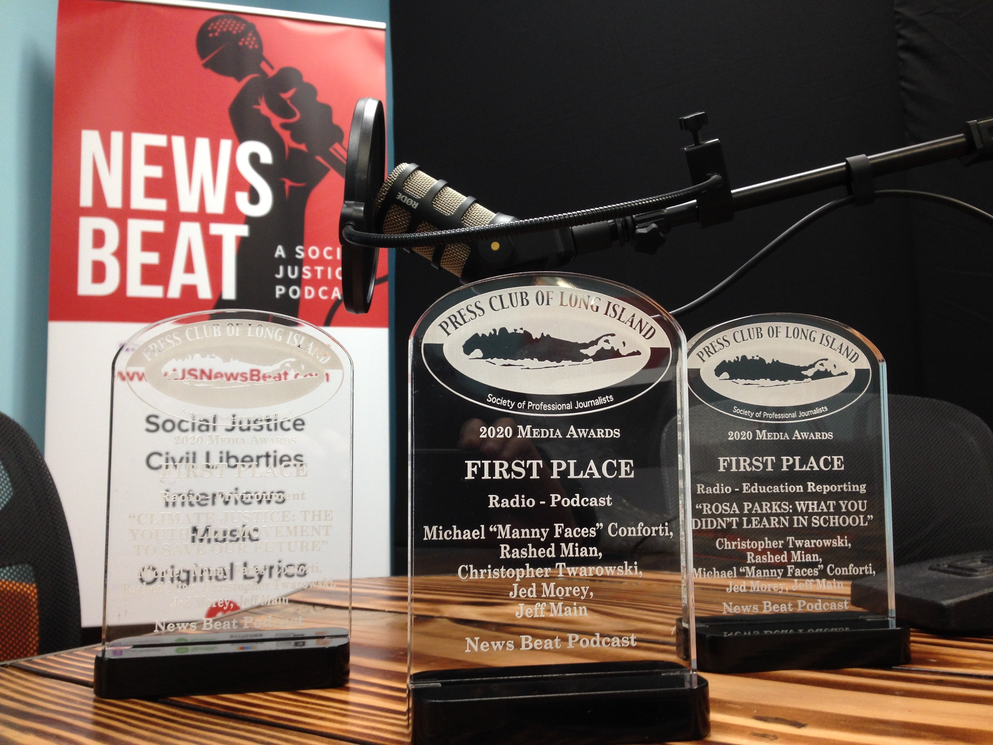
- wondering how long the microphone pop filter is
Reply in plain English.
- Roughly 6.3 in at its longest.
